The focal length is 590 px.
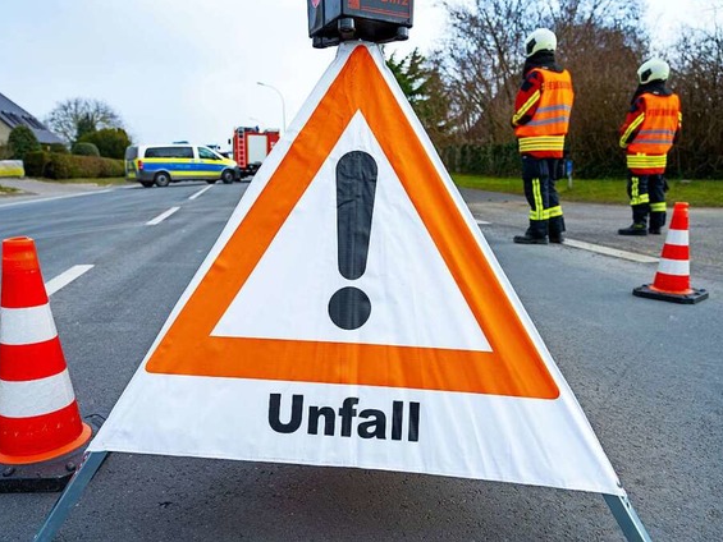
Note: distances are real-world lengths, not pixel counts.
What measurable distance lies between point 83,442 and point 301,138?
172cm

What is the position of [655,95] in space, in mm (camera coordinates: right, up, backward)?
(4186, 2503, -8466)

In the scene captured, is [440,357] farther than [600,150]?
No

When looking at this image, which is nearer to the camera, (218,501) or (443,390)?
(443,390)

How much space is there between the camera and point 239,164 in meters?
43.5

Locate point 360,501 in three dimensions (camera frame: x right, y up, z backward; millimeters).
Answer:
(-5, -876, -2253)

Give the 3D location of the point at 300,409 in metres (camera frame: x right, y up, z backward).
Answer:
(-0.20, -0.45, -1.91)

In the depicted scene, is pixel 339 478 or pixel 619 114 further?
pixel 619 114

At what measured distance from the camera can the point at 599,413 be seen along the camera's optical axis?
9.88ft

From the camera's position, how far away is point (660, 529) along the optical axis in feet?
6.83

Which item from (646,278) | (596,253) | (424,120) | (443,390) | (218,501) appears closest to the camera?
(443,390)

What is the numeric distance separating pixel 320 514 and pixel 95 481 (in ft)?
3.12

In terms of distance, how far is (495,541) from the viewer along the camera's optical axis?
2029 mm

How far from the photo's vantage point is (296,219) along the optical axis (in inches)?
77.0

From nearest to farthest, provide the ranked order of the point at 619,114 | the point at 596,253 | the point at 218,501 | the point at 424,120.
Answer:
1. the point at 218,501
2. the point at 596,253
3. the point at 619,114
4. the point at 424,120

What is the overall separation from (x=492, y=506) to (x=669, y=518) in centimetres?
63

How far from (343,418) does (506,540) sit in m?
0.73

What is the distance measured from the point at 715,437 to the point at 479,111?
34660 mm

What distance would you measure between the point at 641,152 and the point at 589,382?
20.7 ft

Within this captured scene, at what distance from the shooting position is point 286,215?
1.95m

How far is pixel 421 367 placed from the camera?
1.89 m

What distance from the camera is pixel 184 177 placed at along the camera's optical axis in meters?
34.7

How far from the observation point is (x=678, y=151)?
19898 mm
